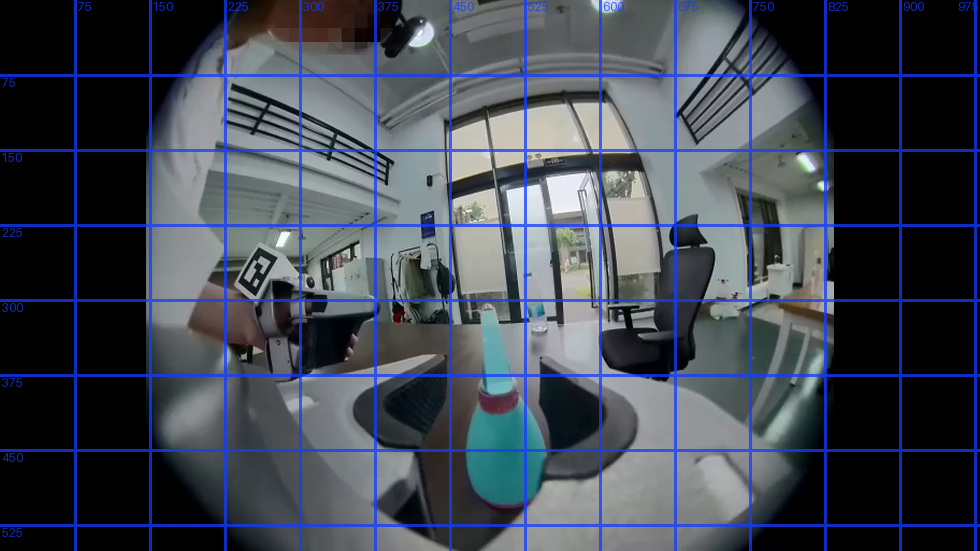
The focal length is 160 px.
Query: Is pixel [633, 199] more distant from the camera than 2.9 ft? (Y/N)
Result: Y.
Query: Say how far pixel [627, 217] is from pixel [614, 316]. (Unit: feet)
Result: 5.1 ft.
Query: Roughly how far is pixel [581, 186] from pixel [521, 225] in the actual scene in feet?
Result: 4.2 ft.
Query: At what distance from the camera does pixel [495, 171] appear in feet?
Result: 8.1 ft.
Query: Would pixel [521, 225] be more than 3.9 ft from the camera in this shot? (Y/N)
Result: Y.
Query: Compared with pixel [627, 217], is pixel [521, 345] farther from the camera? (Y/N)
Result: N.
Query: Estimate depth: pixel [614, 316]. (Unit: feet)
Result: 7.0 ft.
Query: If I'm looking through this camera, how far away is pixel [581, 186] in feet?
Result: 7.8 ft.
